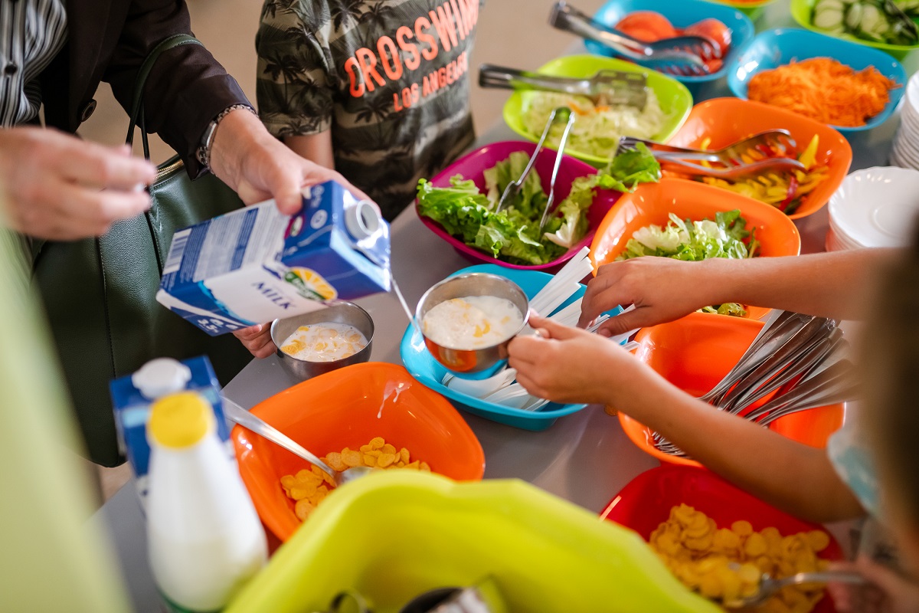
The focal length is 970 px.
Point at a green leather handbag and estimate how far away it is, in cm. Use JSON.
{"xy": [125, 291], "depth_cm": 102.6}
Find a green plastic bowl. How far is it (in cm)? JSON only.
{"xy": [589, 68], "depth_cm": 140.9}
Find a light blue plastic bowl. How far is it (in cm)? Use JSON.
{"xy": [479, 405], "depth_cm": 88.0}
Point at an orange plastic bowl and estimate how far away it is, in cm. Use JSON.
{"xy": [351, 427], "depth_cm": 90.0}
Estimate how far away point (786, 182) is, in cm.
118.9
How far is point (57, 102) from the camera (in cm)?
100.5
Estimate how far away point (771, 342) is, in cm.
88.2
